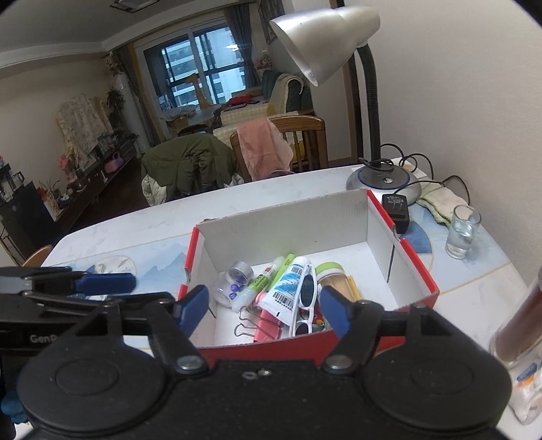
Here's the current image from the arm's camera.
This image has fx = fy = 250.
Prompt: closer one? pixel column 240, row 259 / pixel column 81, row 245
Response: pixel column 240, row 259

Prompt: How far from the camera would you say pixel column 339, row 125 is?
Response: approximately 2071 mm

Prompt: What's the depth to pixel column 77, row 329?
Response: approximately 64 mm

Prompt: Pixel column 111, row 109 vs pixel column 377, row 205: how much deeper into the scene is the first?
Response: approximately 3312 mm

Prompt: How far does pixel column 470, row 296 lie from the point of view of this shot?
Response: approximately 291 mm

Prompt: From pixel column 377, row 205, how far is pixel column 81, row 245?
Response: approximately 857 mm

